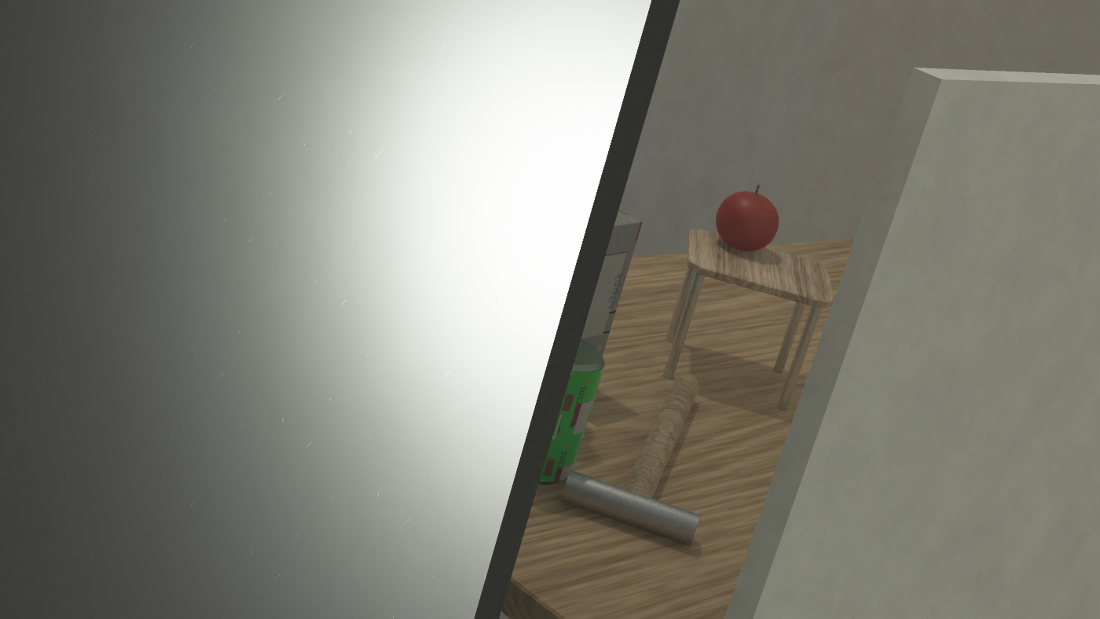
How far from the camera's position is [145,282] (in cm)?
109.8

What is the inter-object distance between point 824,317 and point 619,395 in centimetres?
46.4

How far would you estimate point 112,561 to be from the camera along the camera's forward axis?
1149mm

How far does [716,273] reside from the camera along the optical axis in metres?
1.703

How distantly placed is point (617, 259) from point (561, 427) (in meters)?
0.235

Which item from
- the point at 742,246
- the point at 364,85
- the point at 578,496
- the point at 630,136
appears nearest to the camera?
the point at 630,136

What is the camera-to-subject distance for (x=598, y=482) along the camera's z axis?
1.427 meters

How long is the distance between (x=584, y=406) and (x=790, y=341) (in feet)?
1.490

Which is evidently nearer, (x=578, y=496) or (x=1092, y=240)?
(x=1092, y=240)

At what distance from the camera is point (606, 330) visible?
5.425ft

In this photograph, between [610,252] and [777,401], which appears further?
[777,401]

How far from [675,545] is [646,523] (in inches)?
1.17

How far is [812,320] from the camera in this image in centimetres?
171.9

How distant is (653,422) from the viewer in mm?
1641

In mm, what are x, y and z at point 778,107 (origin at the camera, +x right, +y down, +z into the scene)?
(356, -316, 2769)

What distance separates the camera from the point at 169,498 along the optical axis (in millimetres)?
1099

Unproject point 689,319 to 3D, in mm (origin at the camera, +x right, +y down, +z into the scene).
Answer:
(136, 10, 1730)
